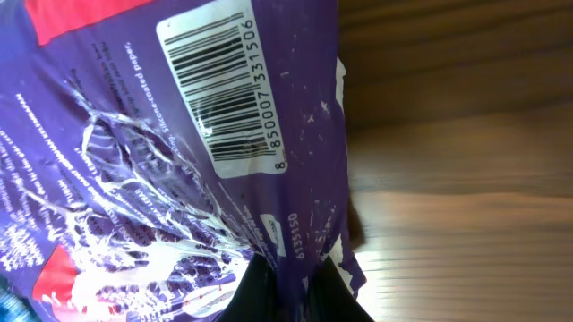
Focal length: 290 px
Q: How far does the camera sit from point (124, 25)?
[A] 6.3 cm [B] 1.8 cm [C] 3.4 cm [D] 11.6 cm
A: [D] 11.6 cm
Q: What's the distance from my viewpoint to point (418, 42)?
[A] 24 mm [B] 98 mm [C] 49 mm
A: [B] 98 mm
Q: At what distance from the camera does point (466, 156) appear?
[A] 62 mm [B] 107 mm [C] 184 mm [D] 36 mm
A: [B] 107 mm
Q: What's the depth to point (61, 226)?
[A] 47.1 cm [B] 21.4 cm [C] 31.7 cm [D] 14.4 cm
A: [D] 14.4 cm
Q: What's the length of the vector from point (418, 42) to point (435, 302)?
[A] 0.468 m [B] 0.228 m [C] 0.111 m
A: [C] 0.111 m
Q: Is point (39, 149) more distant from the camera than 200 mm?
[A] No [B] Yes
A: [A] No
